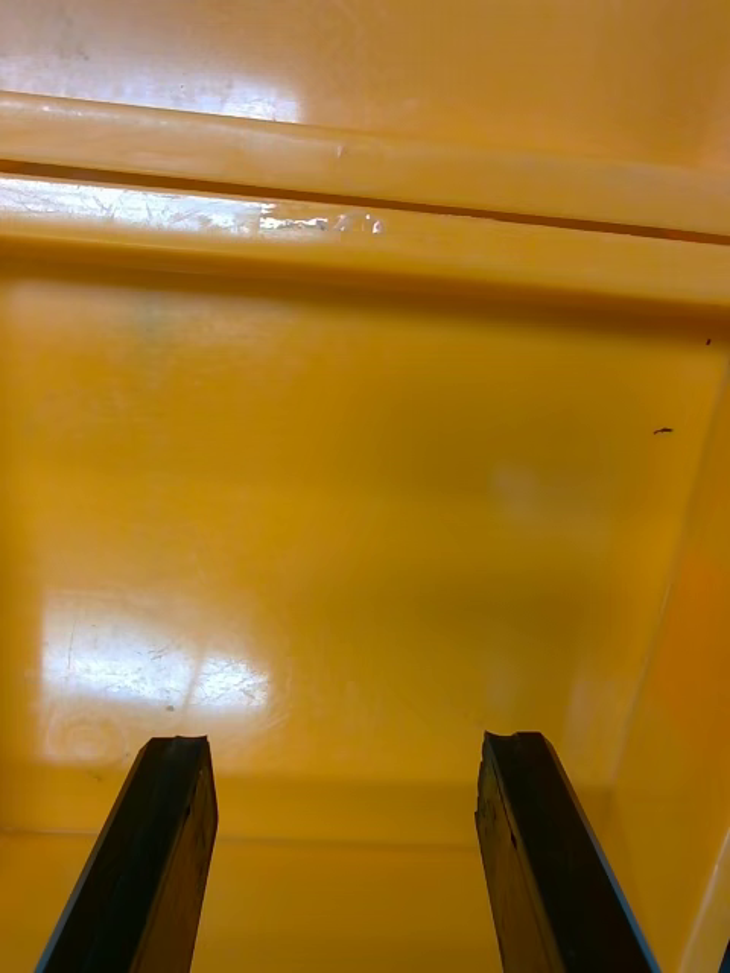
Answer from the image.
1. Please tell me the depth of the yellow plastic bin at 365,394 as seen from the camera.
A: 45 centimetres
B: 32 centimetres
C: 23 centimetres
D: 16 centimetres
C
